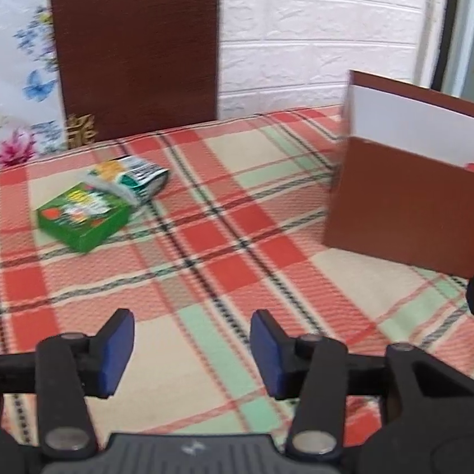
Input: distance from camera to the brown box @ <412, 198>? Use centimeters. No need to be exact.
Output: 27 cm
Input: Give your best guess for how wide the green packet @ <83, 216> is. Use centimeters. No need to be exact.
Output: 6 cm
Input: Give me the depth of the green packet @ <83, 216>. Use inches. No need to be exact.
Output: 13 in
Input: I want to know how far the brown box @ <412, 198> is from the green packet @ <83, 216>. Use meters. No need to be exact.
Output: 0.25 m
